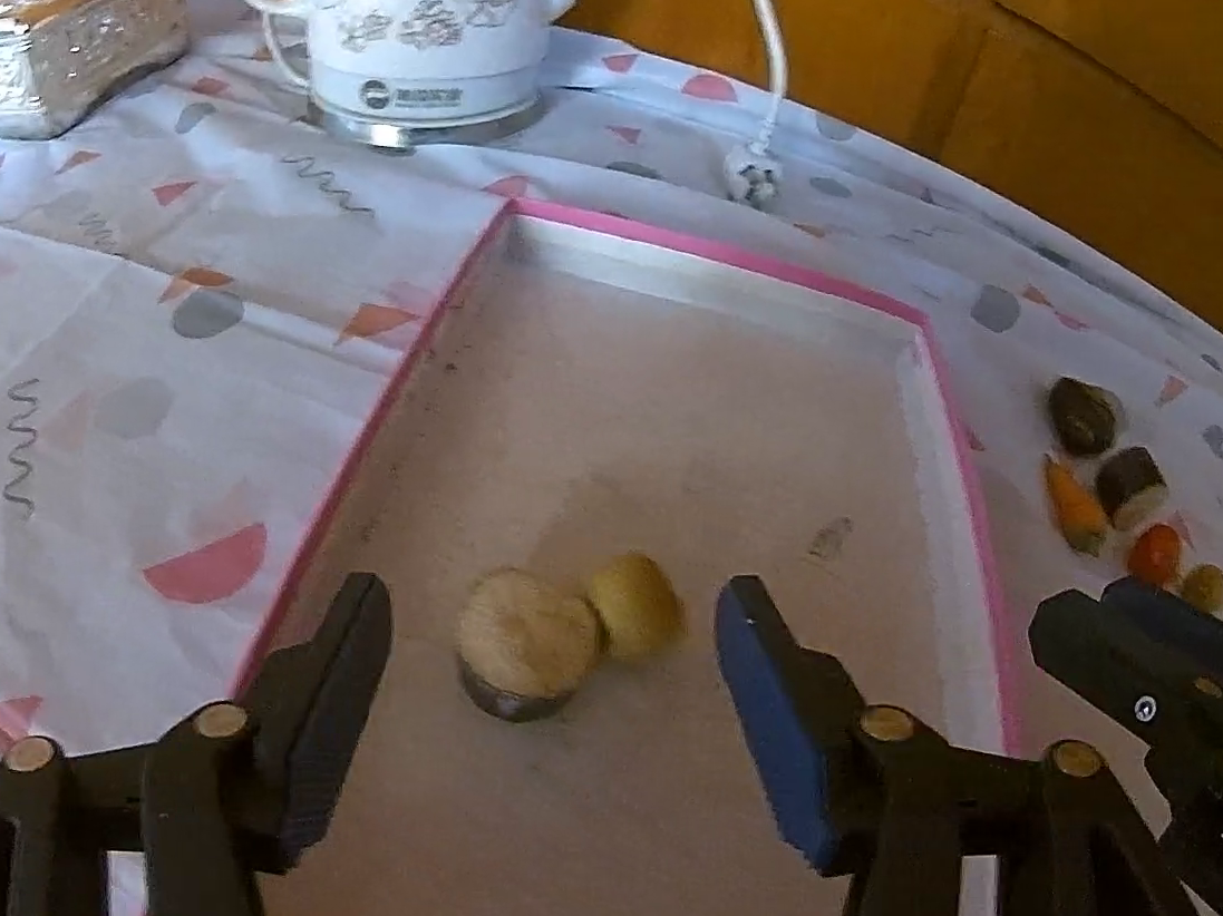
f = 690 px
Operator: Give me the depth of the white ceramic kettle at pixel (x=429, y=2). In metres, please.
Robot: I'd estimate 0.304m.
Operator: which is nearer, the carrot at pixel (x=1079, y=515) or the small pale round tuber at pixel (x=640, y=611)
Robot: Should be the small pale round tuber.
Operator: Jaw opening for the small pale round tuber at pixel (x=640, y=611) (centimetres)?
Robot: Probably around 1.9cm.
